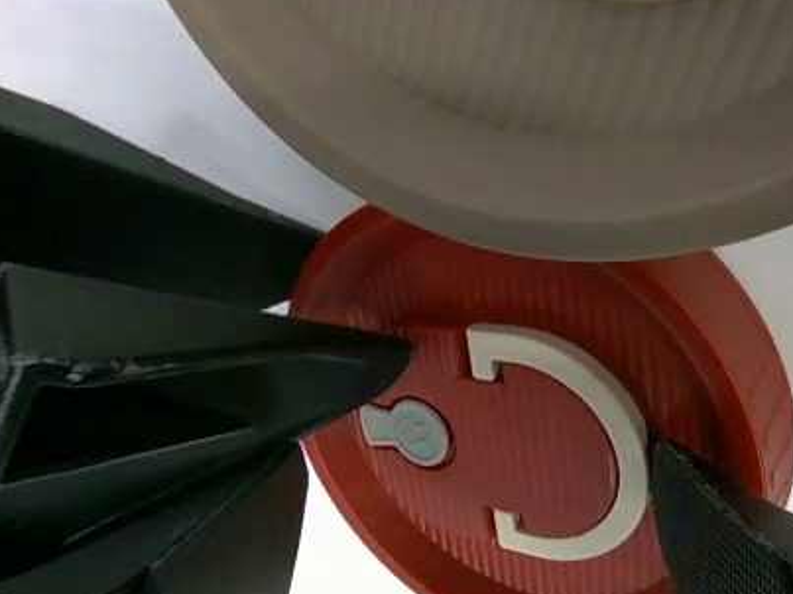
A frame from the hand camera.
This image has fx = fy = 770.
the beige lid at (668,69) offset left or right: 1.8 centimetres right
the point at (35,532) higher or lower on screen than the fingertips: lower
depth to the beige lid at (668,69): 7.2 centimetres
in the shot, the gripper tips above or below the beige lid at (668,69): below
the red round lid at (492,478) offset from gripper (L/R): 0.5 centimetres right
